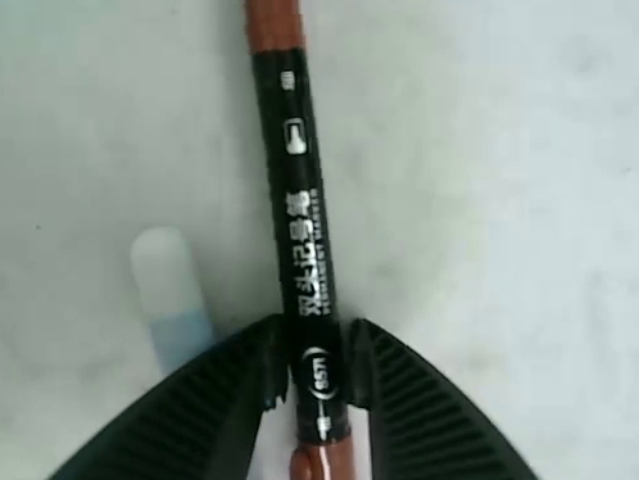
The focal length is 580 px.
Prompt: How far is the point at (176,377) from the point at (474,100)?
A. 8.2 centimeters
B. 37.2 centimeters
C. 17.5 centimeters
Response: A.

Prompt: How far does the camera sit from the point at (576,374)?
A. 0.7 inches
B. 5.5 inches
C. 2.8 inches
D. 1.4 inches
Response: B.

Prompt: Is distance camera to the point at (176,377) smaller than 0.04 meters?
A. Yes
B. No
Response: B.

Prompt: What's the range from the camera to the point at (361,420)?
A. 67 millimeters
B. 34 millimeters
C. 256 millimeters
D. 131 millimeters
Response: D.

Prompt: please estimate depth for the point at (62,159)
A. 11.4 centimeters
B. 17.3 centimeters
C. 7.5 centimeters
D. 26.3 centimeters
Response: A.

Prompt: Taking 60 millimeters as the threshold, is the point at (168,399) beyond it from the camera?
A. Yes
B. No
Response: A.

